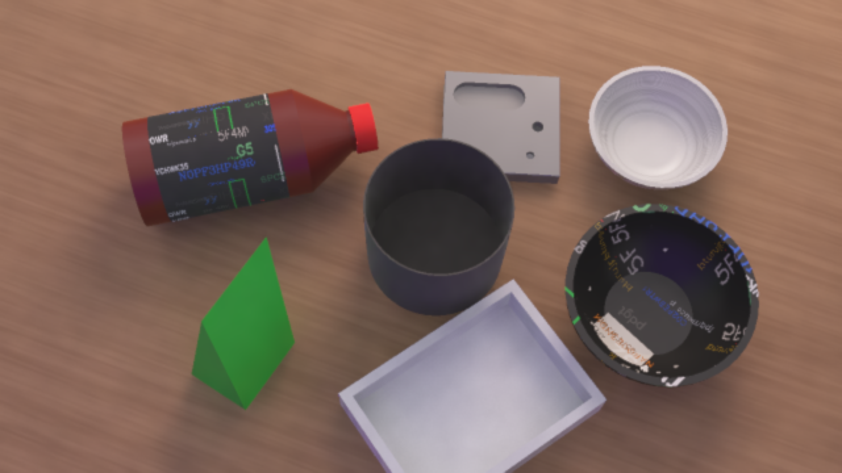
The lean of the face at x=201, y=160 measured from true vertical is 61°.
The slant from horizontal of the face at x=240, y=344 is 90°.
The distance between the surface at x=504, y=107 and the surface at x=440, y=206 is 8.5 cm.
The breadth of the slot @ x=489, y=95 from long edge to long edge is 1.9 cm.
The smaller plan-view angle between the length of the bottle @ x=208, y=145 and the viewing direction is 73°.
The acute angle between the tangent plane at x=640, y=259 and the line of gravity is 47°.
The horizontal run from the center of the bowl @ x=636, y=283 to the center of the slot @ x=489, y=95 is 17.6 cm.
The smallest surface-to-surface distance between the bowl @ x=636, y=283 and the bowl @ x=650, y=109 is 2.0 cm.
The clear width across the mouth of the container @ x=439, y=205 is 8.5 cm.
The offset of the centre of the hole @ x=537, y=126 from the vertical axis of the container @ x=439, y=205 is 10.8 cm.
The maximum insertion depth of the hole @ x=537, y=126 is 0.6 cm.
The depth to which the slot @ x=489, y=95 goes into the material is 0.5 cm.
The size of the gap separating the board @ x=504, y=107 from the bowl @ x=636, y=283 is 5.4 cm.
